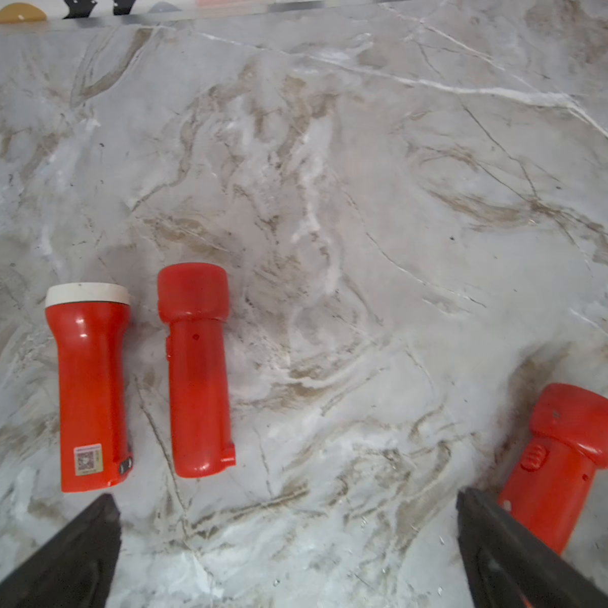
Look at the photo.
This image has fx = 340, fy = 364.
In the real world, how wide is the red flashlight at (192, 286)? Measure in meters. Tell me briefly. Around 0.03 m across.
